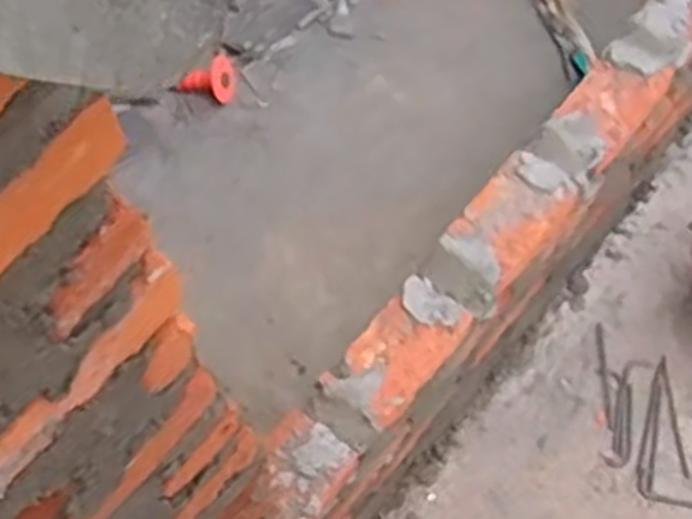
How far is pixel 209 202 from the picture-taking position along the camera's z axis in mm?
1660

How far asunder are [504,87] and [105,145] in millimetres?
1379

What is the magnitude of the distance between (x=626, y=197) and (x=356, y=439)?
2.187 ft

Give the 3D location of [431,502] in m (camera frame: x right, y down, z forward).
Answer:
(0.126, 0.358, 1.418)

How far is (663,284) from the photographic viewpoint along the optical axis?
5.078 ft

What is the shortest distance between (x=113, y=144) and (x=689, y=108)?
1437 mm

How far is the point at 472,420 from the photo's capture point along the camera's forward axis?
4.834 feet

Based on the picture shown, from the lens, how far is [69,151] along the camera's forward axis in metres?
0.458

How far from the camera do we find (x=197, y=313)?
1.576 metres

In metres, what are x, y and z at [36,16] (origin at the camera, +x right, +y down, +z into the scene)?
(-0.107, -0.084, 0.365)

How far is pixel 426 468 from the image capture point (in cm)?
144.1

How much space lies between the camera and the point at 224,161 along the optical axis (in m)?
1.726

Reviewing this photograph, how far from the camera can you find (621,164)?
1.577 m

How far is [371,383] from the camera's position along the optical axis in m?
1.215

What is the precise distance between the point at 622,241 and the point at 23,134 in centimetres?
131.8

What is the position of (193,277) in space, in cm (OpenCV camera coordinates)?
(-24.0, 3.3, 160.7)

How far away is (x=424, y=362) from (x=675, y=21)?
2.114 feet
